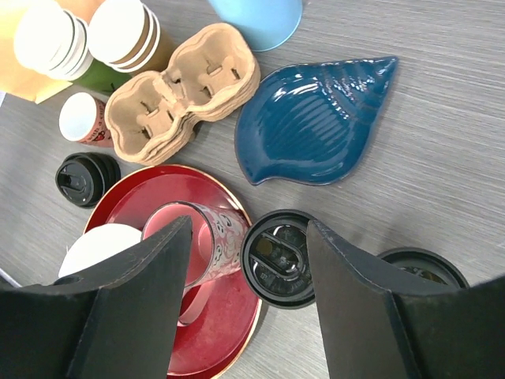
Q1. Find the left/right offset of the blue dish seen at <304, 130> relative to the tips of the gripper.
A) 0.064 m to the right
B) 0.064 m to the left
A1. A)

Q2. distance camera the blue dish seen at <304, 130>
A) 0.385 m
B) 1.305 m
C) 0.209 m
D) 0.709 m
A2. A)

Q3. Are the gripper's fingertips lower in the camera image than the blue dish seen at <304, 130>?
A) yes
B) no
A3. A)

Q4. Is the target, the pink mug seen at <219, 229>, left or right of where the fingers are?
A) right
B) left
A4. B)

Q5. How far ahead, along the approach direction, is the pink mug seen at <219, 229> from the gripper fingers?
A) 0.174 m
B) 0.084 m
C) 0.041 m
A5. B)

